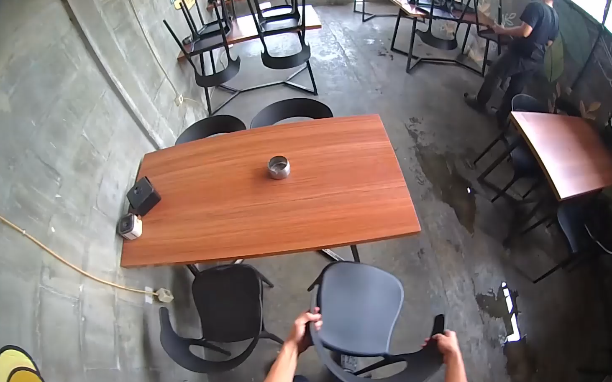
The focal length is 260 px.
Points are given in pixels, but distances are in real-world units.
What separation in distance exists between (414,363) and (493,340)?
1.116 m

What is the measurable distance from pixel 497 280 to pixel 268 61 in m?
2.413

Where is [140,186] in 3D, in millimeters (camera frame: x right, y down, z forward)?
(-706, -32, 936)

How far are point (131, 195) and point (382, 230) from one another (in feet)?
3.372

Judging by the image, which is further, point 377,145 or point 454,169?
point 454,169

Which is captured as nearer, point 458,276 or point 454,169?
point 458,276

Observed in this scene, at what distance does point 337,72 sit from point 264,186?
2.070m

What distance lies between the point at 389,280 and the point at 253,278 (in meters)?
0.583

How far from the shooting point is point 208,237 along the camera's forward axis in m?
0.901

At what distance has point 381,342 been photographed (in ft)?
2.549

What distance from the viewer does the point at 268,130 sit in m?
1.152

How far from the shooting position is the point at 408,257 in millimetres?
1499

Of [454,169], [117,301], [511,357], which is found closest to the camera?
[117,301]

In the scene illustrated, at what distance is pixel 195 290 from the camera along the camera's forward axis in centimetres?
104.2

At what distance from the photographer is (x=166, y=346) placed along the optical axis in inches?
26.93

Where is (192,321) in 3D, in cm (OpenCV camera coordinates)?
(-69.5, 76.7, 129.1)

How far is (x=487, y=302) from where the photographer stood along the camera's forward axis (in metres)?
1.276

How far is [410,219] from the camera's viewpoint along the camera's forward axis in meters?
0.838

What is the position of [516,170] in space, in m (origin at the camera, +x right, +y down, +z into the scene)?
(1.436, -0.181, 1.322)

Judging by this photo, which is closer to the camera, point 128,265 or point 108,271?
point 108,271

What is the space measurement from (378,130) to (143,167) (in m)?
1.172

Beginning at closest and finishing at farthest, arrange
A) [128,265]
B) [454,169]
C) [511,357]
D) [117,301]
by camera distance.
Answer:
[117,301] → [128,265] → [511,357] → [454,169]

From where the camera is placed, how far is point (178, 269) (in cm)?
128.2
